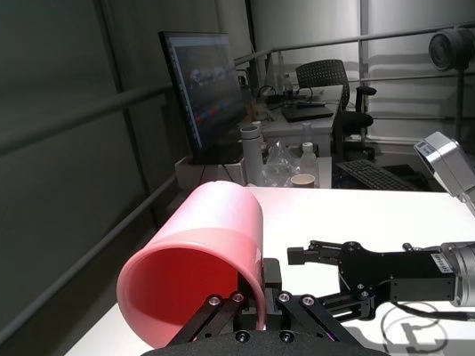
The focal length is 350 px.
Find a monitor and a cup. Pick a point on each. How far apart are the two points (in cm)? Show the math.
Monitor: at (200, 61), depth ≈ 120.2 cm
Cup: at (208, 246), depth ≈ 14.2 cm
Difference in the image plane ≈ 42.3 cm
Depth difference = 120.2 - 14.2 = 106.0 cm
Distance = √(difference in the image plane² + depth difference²) = √(42.3² + 106.0²) = 114.1 cm
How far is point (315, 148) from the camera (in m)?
1.493
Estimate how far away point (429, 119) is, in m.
2.980
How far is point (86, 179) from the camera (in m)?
1.161
